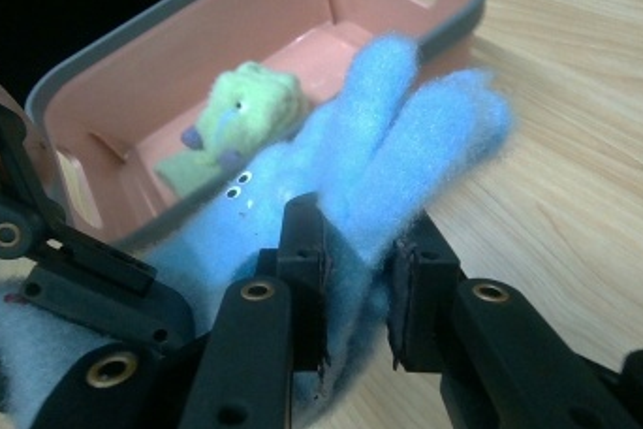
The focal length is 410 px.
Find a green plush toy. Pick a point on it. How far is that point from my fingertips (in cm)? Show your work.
Where the fingertips would meet: pixel (341, 234), depth: about 11.2 cm
Green plush toy: pixel (252, 113), depth: about 27.1 cm
Forward = object depth - fingertip depth = 27.1 - 11.2 = 15.9 cm
Right of the fingertips: about -4.6 cm
Down from the fingertips: about -7.0 cm
Total distance = sqrt(forward^2 + right^2 + down^2) = sqrt(15.9^2 + (-4.6)^2 + (-7.0)^2) = 18.0 cm
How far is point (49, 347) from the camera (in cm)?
8.0
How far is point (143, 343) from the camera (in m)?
0.08
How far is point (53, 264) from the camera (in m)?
0.08
